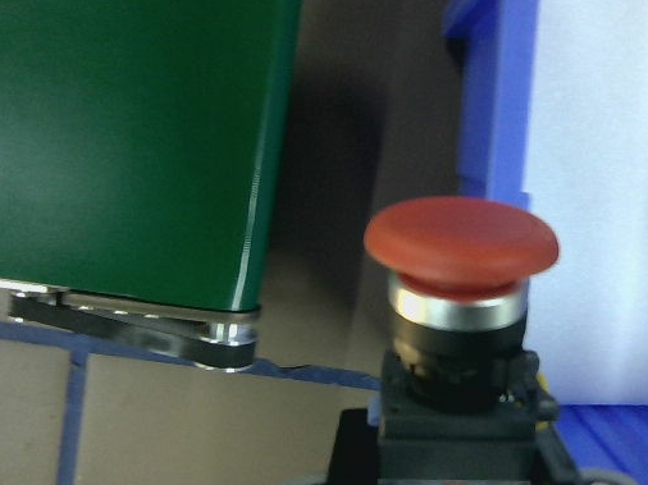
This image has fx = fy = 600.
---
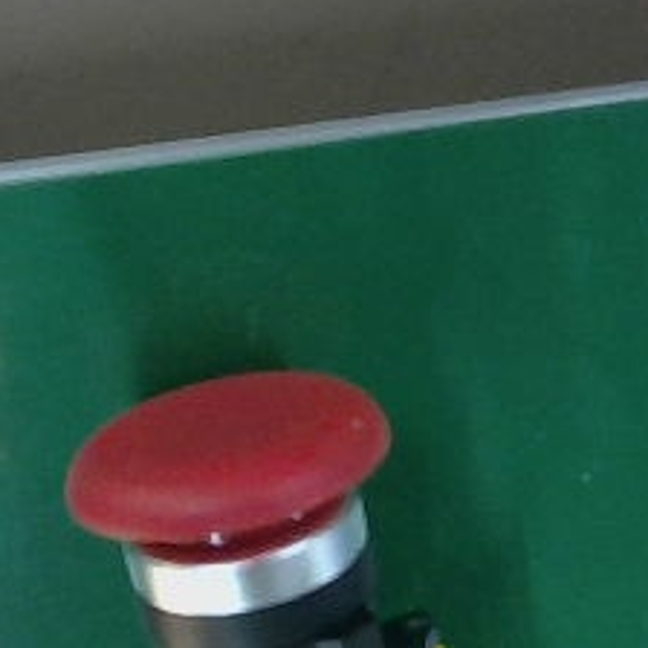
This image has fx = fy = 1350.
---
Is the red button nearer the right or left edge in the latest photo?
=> left
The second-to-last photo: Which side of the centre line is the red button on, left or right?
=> right
